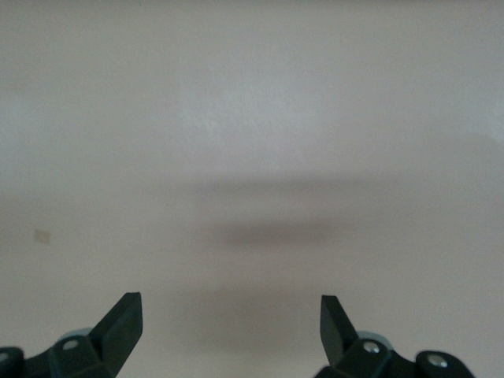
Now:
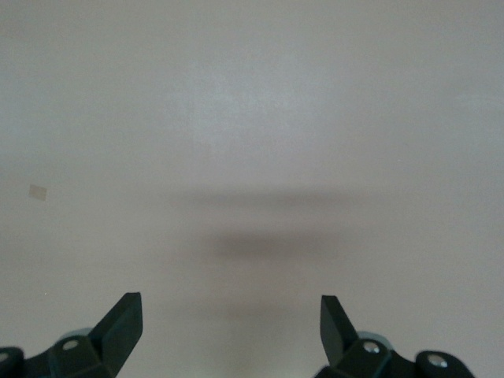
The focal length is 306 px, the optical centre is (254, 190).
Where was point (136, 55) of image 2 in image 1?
[131, 105]
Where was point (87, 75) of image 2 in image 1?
[85, 126]
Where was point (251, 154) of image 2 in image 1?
[245, 196]
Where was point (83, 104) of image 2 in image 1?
[83, 153]
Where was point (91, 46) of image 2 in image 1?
[88, 98]
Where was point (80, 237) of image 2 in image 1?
[84, 278]
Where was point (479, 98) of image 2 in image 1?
[466, 135]
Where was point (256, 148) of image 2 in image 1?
[249, 189]
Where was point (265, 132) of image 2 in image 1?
[258, 174]
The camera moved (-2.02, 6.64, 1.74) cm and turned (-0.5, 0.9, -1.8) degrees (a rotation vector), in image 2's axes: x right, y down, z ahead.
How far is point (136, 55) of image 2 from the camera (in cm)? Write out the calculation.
Match in image 1: (131, 105)
Lens distortion: small
Without the rotation = (131, 105) rotated by (0.5, -0.9, 1.8) degrees = (128, 98)
Disparity in y = 98 - 55 = 43 px
Pixels from centre = 98 - 190 = -92 px
Depth = (focal length * move down - pixels from centre * move ahead) / disparity = (306 * 6.64 - (-92) * 1.74) / 43 = (2031.84 - (-160.08)) / 43 = 2191.92 / 43 = 51.0 cm
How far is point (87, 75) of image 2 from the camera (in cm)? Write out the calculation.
Match in image 1: (85, 126)
Lens distortion: small
Without the rotation = (85, 126) rotated by (0.5, -0.9, 1.8) degrees = (81, 117)
Disparity in y = 117 - 75 = 42 px
Pixels from centre = 117 - 190 = -73 px
Depth = (focal length * move down - pixels from centre * move ahead) / disparity = (306 * 6.64 - (-73) * 1.74) / 42 = (2031.84 - (-127.02)) / 42 = 2158.86 / 42 = 51.4 cm
